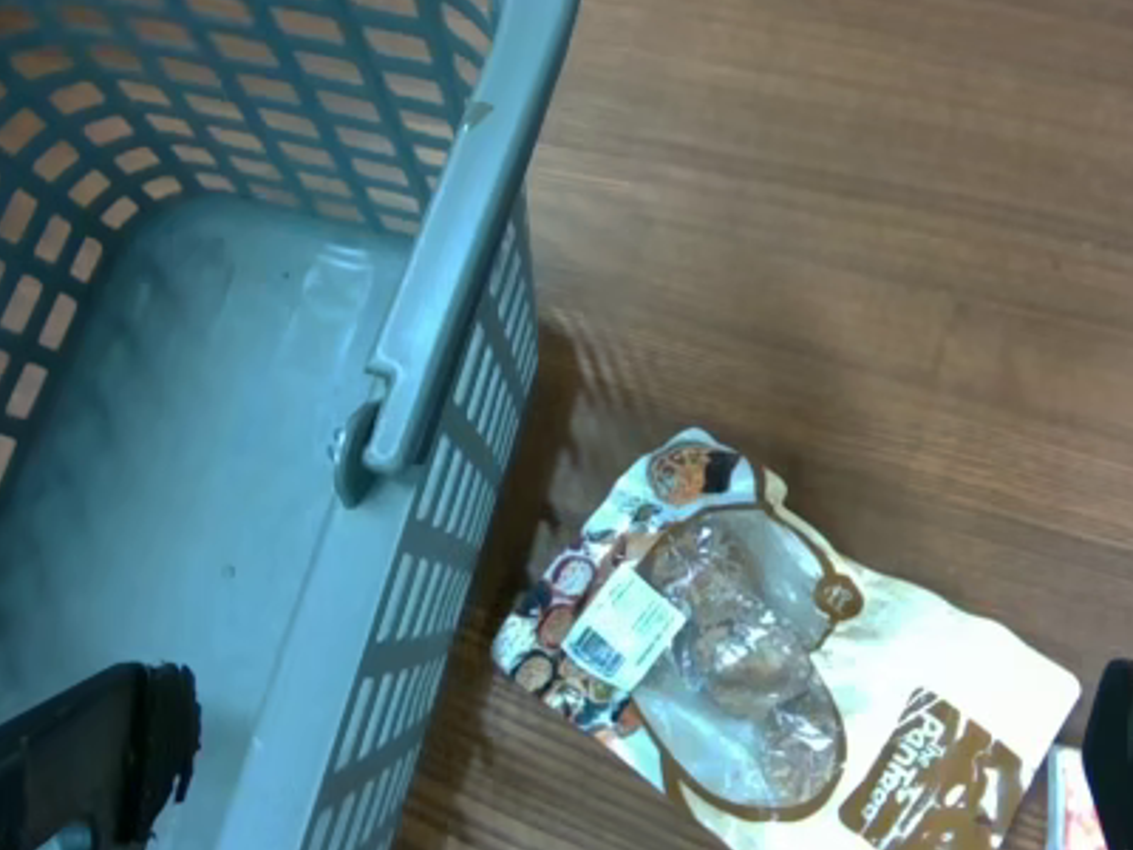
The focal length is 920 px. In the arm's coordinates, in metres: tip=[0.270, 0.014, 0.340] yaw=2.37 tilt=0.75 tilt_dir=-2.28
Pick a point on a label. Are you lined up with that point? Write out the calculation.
Label: at (624, 627)
Going straight down, the gripper lands at: (668, 674)
Gap right in the picture ≈ -0.020 m
Gap up in the picture ≈ 0.021 m
Picture right, in the arm's axes = (cos(yaw), sin(yaw)) = (cos(2.37), sin(2.37)) = (-0.717, 0.697)
Picture up, in the arm's axes = (-sin(yaw), cos(yaw)) = (-0.697, -0.717)
Move = gap right × picture right + gap up × picture up = -0.020 × (-0.717, 0.697) + 0.021 × (-0.697, -0.717) = (0.000, -0.029) m
Goal = tip + move = (0.270, 0.014) + (0.000, -0.029) = (0.270, -0.015) m
Distance to move = √(0.000² + (-0.029)²) = 0.029 m
Lined up (within 0.02 m)? 0.029 ≥ 0.02, so no
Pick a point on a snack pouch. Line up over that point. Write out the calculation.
Snack pouch: at (834, 712)
Going straight down, the gripper lands at: (668, 674)
Gap right in the picture ≈ 0.073 m
Gap up in the picture ≈ -0.016 m
Picture right, in the arm's axes = (cos(yaw), sin(yaw)) = (cos(2.37), sin(2.37)) = (-0.717, 0.697)
Picture up, in the arm's axes = (-sin(yaw), cos(yaw)) = (-0.697, -0.717)
Move = gap right × picture right + gap up × picture up = 0.073 × (-0.717, 0.697) + (-0.016) × (-0.697, -0.717) = (-0.041, 0.062) m
Goal = tip + move = (0.270, 0.014) + (-0.041, 0.062) = (0.229, 0.076) m
Distance to move = √((-0.041)² + 0.062²) = 0.074 m
Lined up before moving (within 0.02 m)? 0.074 ≥ 0.02, so no
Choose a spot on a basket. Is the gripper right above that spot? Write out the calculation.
Basket: at (134, 111)
Going straight down, the gripper lands at: (668, 674)
Gap right in the picture ≈ -0.240 m
Gap up in the picture ≈ 0.241 m
Picture right, in the arm's axes = (cos(yaw), sin(yaw)) = (cos(2.37), sin(2.37)) = (-0.717, 0.697)
Picture up, in the arm's axes = (-sin(yaw), cos(yaw)) = (-0.697, -0.717)
Move = gap right × picture right + gap up × picture up = -0.240 × (-0.717, 0.697) + 0.241 × (-0.697, -0.717) = (0.004, -0.340) m
Goal = tip + move = (0.270, 0.014) + (0.004, -0.340) = (0.274, -0.326) m
Distance to move = √(0.004² + (-0.340)²) = 0.340 m
Lined up (within 0.02 m)? 0.340 ≥ 0.02, so no
